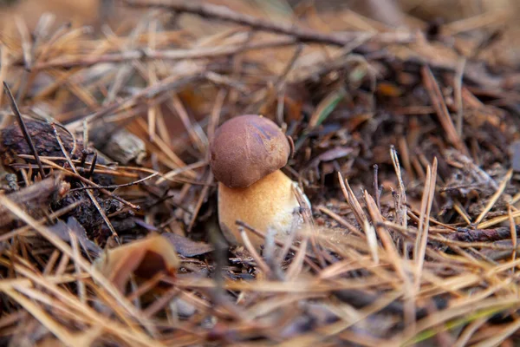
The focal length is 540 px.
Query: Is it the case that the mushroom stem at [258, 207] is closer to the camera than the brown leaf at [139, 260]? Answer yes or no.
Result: no
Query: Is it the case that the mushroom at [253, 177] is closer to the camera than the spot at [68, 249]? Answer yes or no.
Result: no
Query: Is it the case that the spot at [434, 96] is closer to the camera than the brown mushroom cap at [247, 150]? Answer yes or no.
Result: no
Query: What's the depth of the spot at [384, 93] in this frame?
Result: approximately 29.5 centimetres
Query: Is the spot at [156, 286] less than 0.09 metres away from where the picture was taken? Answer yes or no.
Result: no
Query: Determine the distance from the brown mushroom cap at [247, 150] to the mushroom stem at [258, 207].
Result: approximately 2.9 centimetres
